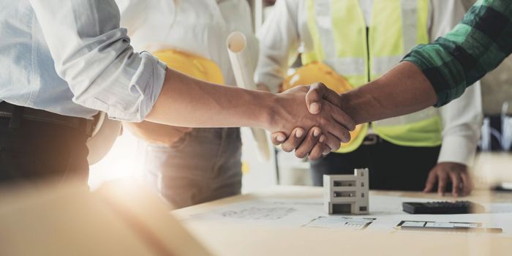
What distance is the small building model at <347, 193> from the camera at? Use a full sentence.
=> Looking through the camera, the small building model at <347, 193> is about 1.7 m away.
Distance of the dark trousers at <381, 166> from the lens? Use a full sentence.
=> The camera sees the dark trousers at <381, 166> at a depth of 2.1 m.
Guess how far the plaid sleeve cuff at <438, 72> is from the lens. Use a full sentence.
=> The scene depth at the plaid sleeve cuff at <438, 72> is 1.8 m.
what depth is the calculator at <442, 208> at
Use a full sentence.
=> The z-distance from the camera to the calculator at <442, 208> is 1.6 m.
